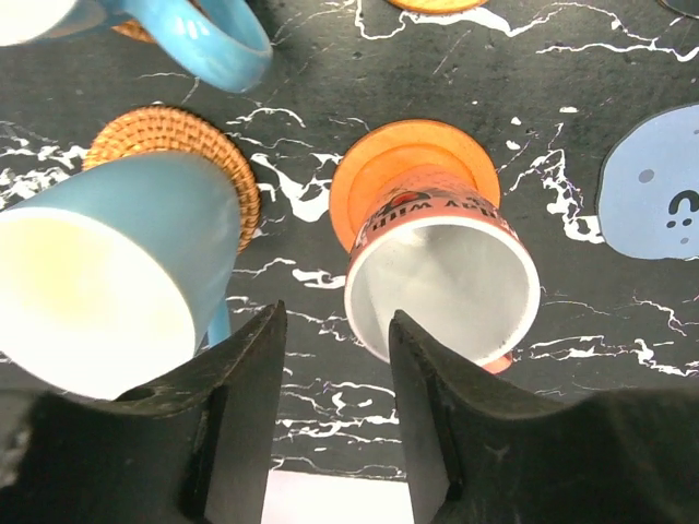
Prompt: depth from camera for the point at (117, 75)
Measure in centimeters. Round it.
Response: 21 centimeters.

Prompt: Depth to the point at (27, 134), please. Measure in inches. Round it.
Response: 9 inches.

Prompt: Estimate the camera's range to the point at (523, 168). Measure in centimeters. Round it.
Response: 22 centimeters.

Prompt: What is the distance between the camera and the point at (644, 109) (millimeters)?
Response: 199 millimeters.

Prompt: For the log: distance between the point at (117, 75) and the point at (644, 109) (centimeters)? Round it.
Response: 26 centimeters.

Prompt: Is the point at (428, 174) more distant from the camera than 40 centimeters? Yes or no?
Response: No.

